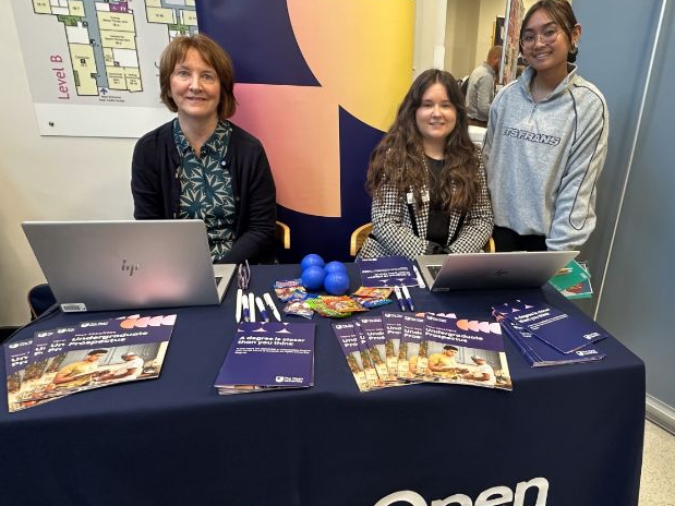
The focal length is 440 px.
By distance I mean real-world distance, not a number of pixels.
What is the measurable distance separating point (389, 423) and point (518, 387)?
0.26m

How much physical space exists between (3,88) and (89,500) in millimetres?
1994

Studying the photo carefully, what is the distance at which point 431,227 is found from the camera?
1.65 meters

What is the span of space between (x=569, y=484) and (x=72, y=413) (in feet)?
3.16

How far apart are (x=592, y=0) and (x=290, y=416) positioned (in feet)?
6.98

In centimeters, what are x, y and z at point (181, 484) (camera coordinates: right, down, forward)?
(-26, 40, 85)

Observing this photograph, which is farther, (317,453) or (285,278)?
(285,278)

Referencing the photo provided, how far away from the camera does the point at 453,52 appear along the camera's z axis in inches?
255

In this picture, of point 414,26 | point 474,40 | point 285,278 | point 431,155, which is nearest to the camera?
point 285,278

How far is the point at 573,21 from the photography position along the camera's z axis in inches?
52.6

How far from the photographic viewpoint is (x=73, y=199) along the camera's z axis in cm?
236

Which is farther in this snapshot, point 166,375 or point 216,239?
point 216,239

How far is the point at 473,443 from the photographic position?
0.85m

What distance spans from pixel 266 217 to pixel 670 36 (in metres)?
1.74

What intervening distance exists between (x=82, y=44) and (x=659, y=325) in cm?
275

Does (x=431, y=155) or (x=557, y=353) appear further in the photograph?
(x=431, y=155)

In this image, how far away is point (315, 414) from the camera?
2.71 ft

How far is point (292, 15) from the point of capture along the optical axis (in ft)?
6.16

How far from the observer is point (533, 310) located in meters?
1.03

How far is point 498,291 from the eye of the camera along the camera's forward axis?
3.69ft

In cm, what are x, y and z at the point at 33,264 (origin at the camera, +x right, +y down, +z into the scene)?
(-141, 5, 246)

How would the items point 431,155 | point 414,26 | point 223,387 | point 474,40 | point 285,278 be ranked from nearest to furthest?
point 223,387 < point 285,278 < point 431,155 < point 414,26 < point 474,40

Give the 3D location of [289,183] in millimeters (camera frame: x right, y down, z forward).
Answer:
(-195, -332, 2162)
